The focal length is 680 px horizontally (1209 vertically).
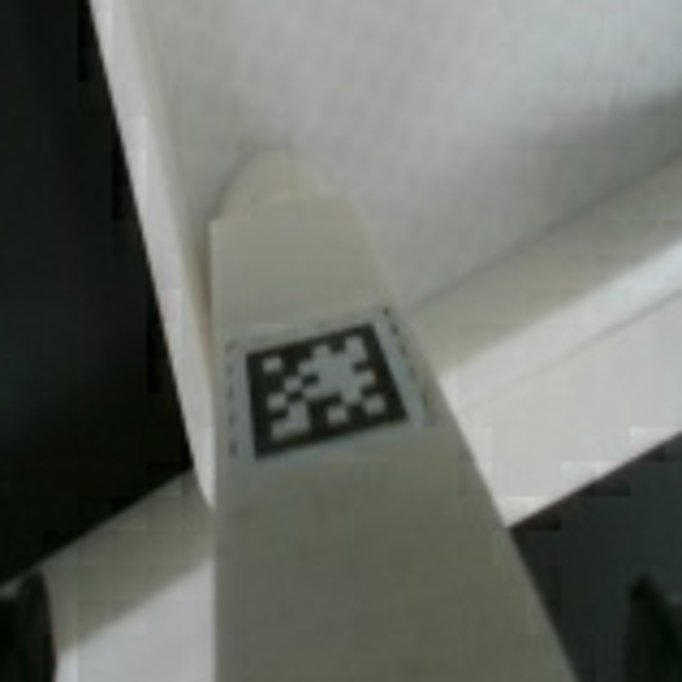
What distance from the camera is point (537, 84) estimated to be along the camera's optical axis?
174 mm

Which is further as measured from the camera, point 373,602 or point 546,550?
point 546,550

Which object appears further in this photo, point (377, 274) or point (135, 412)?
point (135, 412)

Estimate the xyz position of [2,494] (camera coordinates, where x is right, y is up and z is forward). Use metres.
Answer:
(-0.088, -0.022, 0.173)

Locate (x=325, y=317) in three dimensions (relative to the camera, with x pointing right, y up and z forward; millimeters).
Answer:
(-2, 2, 97)

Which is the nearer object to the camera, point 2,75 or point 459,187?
point 2,75

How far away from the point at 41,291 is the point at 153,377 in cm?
3.0

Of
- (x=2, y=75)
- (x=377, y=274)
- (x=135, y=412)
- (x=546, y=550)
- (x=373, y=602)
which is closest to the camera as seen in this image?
(x=373, y=602)

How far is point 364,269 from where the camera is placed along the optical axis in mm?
106

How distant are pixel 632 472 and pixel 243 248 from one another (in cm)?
13.9

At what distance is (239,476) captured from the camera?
74 mm

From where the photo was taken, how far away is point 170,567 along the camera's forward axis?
6.27 inches

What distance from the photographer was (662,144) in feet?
0.602

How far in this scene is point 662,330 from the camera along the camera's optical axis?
6.59 inches

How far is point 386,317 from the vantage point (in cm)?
9.5

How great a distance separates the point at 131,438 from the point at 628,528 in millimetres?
143

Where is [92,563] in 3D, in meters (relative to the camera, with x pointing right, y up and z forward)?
(-0.063, -0.032, 0.170)

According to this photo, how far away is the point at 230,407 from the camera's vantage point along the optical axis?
0.271ft

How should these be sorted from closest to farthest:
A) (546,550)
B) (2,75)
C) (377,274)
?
(377,274) < (2,75) < (546,550)

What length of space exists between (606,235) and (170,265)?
10.6 centimetres

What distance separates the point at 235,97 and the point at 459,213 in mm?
60

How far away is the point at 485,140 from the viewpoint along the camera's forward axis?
174 millimetres
